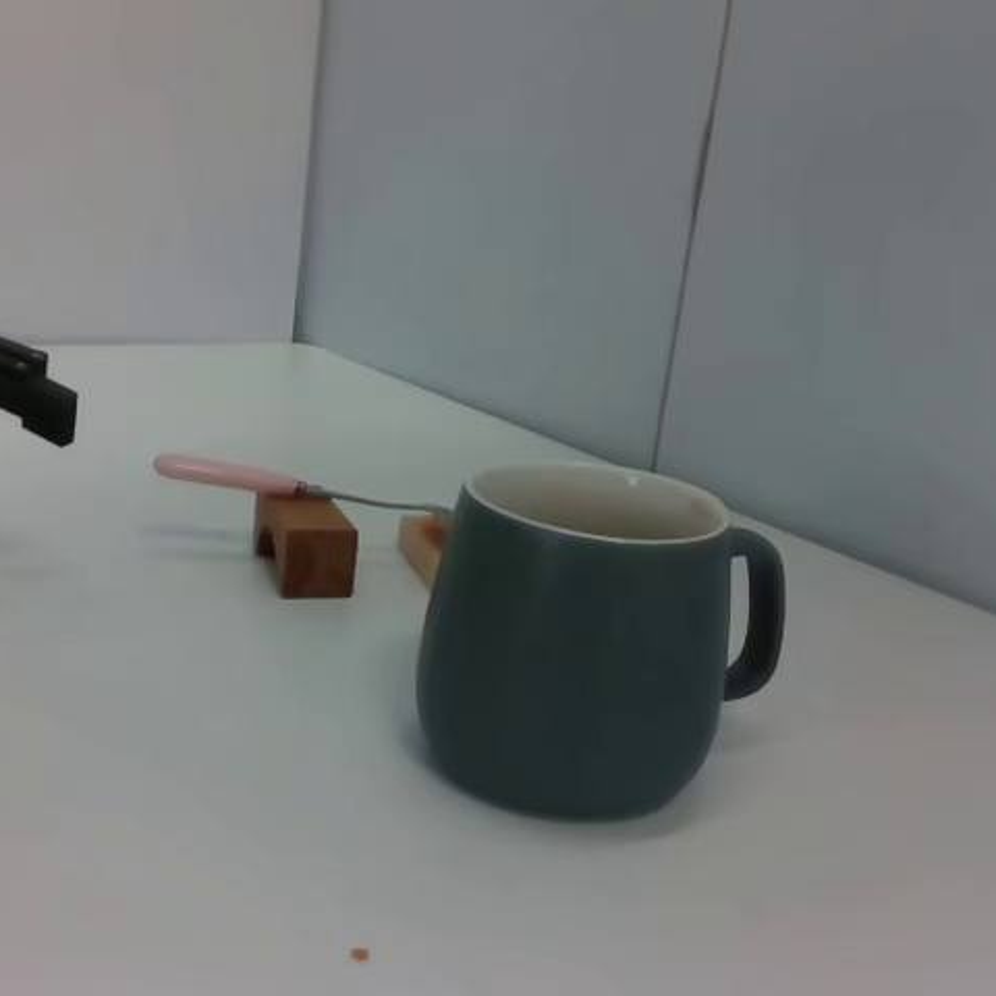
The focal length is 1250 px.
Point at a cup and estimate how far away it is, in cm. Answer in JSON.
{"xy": [573, 679], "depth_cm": 34.7}
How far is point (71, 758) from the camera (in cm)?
36.6
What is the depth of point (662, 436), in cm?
74.9
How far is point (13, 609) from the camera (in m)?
0.462
